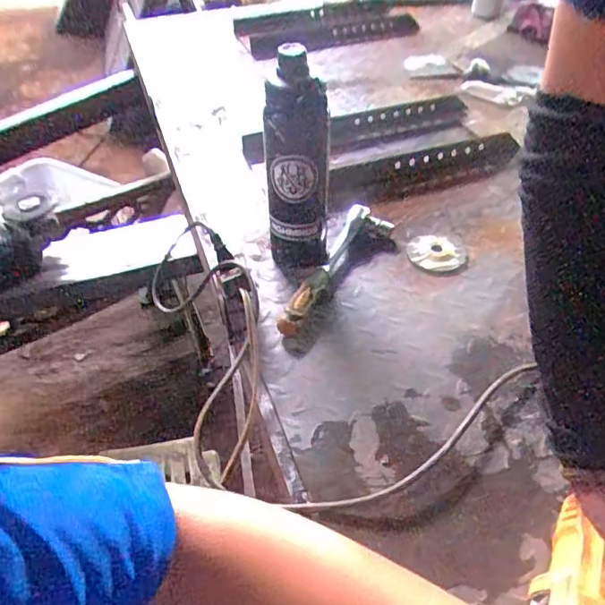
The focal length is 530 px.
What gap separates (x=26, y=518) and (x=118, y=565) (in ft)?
0.197

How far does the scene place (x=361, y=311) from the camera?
0.660 meters

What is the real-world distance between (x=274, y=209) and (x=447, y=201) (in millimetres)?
313

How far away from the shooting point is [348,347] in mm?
616

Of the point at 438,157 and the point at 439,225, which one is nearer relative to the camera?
the point at 439,225

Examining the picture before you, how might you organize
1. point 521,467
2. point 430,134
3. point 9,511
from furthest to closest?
point 430,134, point 521,467, point 9,511

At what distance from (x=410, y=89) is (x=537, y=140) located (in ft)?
3.332

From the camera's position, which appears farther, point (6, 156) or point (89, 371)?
point (89, 371)

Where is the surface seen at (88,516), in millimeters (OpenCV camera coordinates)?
(-117, 117, 290)

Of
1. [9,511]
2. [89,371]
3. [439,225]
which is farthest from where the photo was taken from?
[89,371]

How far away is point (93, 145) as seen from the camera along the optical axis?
2.516m

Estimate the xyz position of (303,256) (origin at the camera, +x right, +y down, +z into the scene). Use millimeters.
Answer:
(2, -61, 711)

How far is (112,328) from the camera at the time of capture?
6.513 feet

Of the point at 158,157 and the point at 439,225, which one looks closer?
the point at 439,225

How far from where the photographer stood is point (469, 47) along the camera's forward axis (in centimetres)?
141.8

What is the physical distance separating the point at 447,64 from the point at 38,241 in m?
1.041

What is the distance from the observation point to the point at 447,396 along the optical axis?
56.5 centimetres

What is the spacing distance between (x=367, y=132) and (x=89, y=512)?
2.922 feet

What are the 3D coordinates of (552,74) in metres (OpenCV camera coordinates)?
(0.164, -0.149, 0.349)

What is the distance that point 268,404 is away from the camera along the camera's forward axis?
56.0cm

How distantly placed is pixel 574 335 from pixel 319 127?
33.3cm

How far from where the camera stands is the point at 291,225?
0.686m

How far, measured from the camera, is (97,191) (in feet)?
5.229
